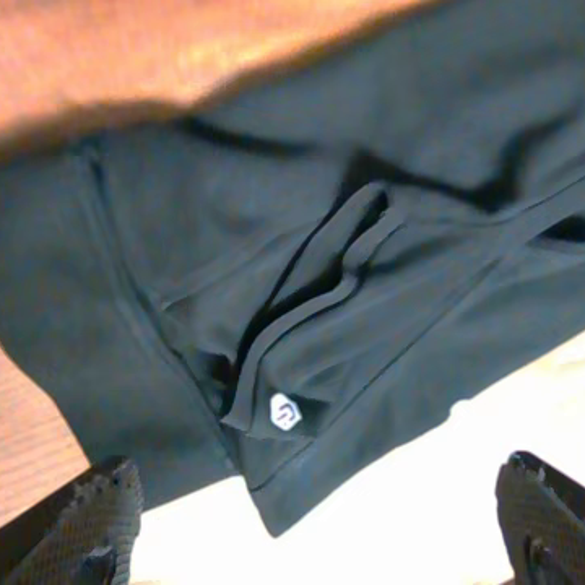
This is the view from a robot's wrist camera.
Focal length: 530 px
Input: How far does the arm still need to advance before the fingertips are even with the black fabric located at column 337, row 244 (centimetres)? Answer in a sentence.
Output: Only counting the approach direction, the black fabric located at column 337, row 244 is forward of the fingertip plane by 17.7cm.
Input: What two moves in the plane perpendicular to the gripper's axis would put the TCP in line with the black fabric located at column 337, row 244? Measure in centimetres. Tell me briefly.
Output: Move the gripper 0.9cm right and 2.2cm down.
